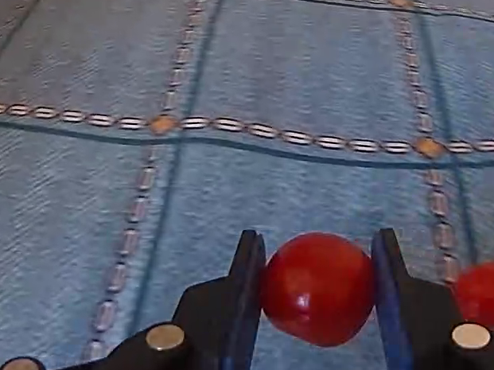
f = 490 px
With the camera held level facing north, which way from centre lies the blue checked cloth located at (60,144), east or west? West.
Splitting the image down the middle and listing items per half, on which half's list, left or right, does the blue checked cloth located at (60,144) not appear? Right.
